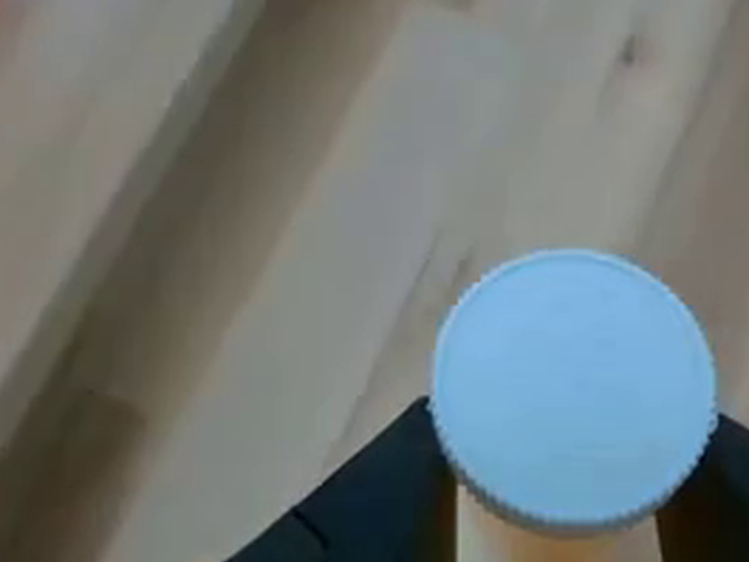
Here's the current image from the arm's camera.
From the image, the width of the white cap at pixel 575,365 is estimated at 2.5 cm.
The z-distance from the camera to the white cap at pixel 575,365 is 8.3 cm.
